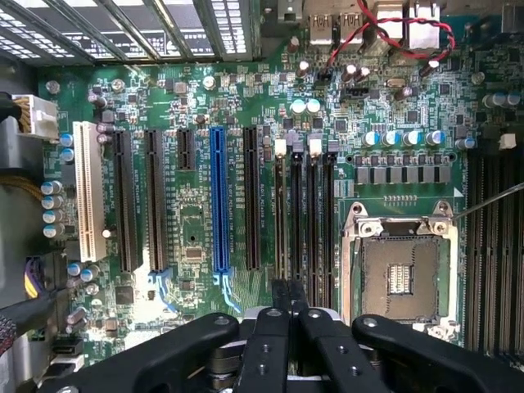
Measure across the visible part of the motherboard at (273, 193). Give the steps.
Actual span ~ 27.1 cm
Edge pixels: (46, 205), (466, 184)
Span in the image = sqrt((466 - 46)**2 + (205 - 184)**2) = 421 px
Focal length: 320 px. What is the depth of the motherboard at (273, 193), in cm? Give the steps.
Depth = focal length * actual span / span in the image = 320 * 27.1 / 421 = 20.6 cm
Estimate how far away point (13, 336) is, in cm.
14.4
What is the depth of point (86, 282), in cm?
21.3
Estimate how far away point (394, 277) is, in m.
0.212
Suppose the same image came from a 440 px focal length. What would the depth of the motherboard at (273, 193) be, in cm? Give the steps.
Depth = focal length * actual span / span in the image = 440 * 27.1 / 421 = 28.3 cm
